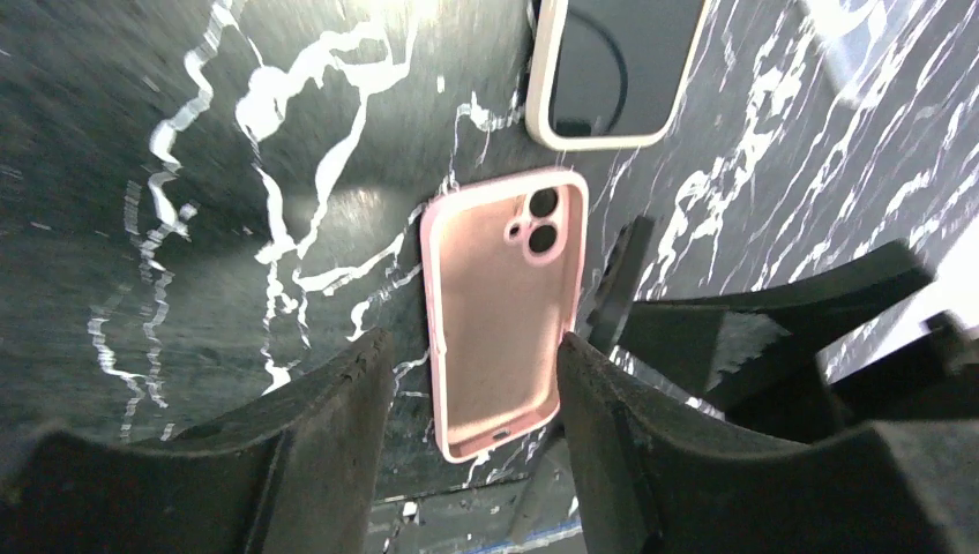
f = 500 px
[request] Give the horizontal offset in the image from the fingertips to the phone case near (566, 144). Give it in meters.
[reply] Roughly 0.036 meters to the right.
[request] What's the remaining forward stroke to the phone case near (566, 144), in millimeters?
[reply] 85 millimeters ahead.
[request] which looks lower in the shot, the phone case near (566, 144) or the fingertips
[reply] In the shot, the fingertips appear lower than the phone case near (566, 144).
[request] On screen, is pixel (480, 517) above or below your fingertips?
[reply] Pixel (480, 517) appears below the fingertips in the image.
